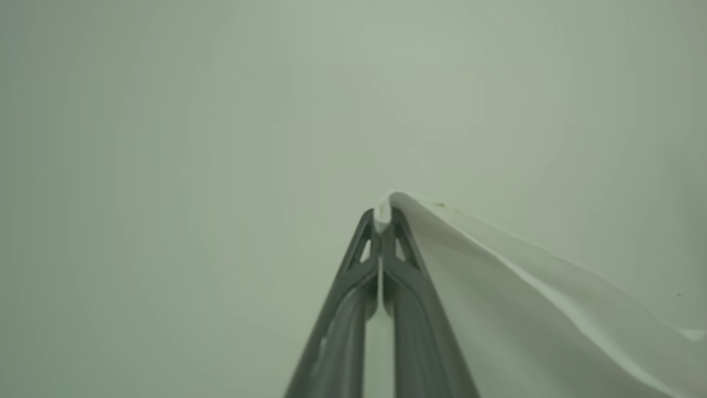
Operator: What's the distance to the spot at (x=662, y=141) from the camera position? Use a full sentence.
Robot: Looking through the camera, the spot at (x=662, y=141) is about 41.9 centimeters away.
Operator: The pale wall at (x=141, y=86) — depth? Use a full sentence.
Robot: The scene depth at the pale wall at (x=141, y=86) is 35.7 centimeters.
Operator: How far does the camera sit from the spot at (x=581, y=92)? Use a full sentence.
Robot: The distance from the camera to the spot at (x=581, y=92) is 43.2 centimeters.
